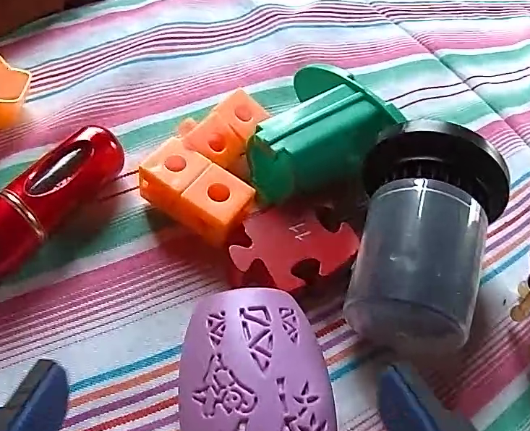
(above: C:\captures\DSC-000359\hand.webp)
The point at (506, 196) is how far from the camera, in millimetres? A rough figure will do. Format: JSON {"estimate_mm": 144}
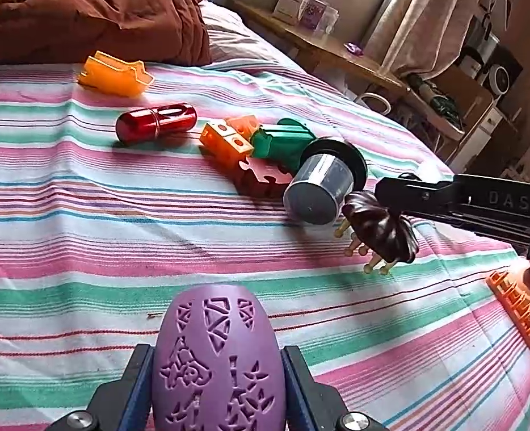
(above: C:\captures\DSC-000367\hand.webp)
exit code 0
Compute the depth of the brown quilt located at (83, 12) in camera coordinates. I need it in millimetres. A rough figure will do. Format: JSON {"estimate_mm": 285}
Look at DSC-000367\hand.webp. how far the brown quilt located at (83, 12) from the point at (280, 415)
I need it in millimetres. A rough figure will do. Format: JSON {"estimate_mm": 386}
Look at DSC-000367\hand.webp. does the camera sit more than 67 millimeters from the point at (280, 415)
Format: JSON {"estimate": true}
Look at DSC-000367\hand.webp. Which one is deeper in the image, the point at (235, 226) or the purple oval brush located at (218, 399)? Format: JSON {"estimate": "point at (235, 226)"}
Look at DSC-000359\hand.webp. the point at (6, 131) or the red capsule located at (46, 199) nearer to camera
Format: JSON {"estimate": "red capsule located at (46, 199)"}
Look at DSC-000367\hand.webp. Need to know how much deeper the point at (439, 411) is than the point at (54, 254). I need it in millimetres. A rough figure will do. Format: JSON {"estimate_mm": 31}
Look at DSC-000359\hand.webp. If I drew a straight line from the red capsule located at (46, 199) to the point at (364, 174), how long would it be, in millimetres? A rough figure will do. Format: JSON {"estimate_mm": 114}
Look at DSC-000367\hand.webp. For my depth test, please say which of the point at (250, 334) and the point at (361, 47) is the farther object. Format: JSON {"estimate": "point at (361, 47)"}
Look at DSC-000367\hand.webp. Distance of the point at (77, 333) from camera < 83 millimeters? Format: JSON {"estimate": false}
